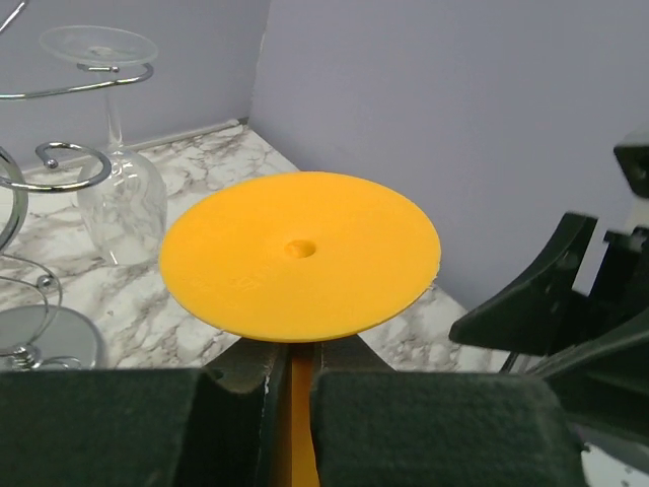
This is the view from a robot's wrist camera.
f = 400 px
Depth of pixel (261, 356) from the viewer? Round it. -> Approx. 3 in
Estimate the camera's range to pixel (255, 27). Round it. -> Approx. 30 in
Order pixel (276, 359) and pixel (277, 40) by distance to the camera: which is closest? -> Pixel (276, 359)
need distance pixel (277, 40) to pixel (255, 27)
Round it. -> Approx. 2 in
Depth reading at pixel (271, 348)? Round it. -> Approx. 4 in
Need the closer of pixel (487, 147) and pixel (265, 464) to the camera. -> Pixel (265, 464)
